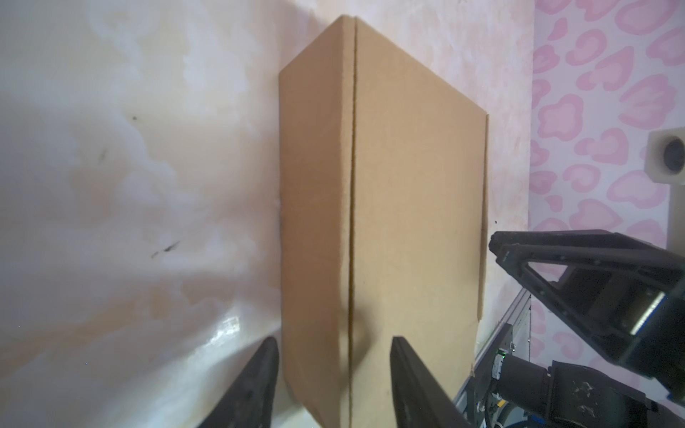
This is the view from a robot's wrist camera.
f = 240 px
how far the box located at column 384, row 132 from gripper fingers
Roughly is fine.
roughly 9 centimeters
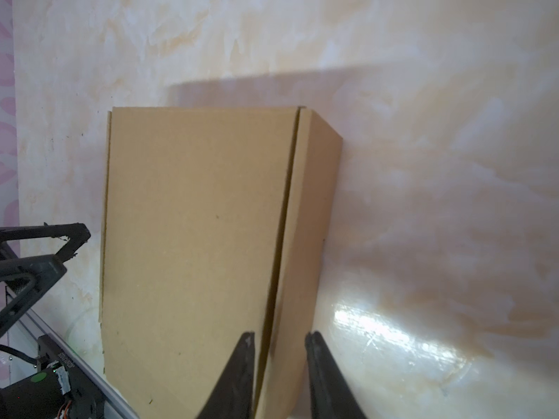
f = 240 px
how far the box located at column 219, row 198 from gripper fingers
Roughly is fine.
roughly 7 centimeters
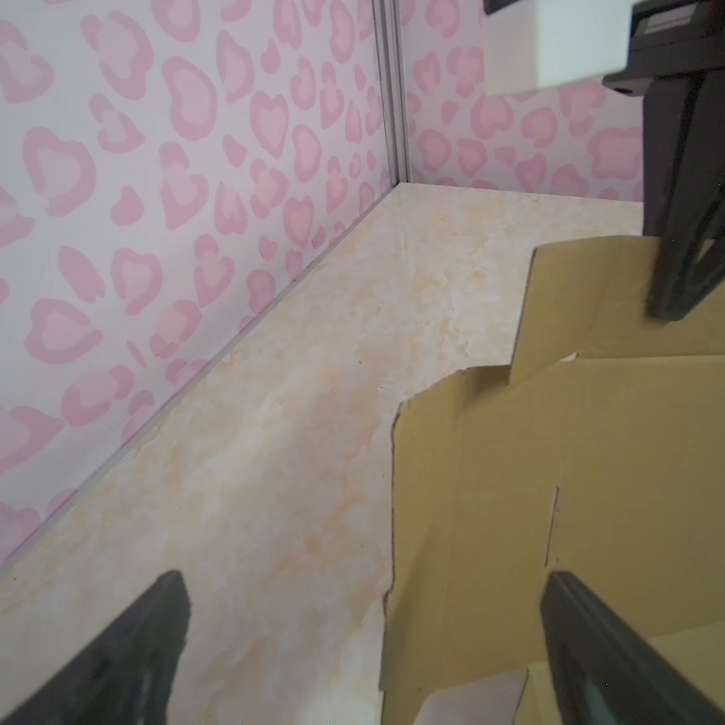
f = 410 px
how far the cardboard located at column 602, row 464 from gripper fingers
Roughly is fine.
roughly 15 centimeters
